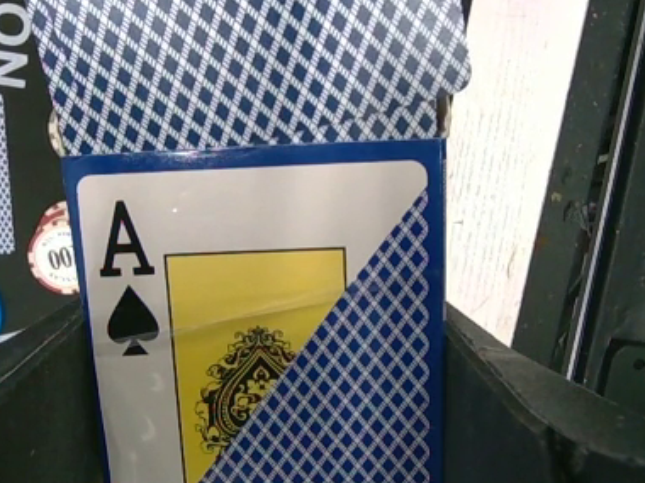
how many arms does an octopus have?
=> an octopus has eight arms.
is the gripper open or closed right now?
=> it looks closed around the card box, with a dark finger on each side.
Work out how far the card deck @ (x=265, y=377) is from the camera's viewpoint.
=> 4.7 inches
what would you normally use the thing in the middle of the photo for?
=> playing card games
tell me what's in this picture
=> a blue and white box of playing cards with an ace of spades on the front sits between dark gripper fingers, with a poker chip design off to the left.
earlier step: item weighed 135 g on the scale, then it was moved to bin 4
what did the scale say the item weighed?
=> it weighed 135 g.
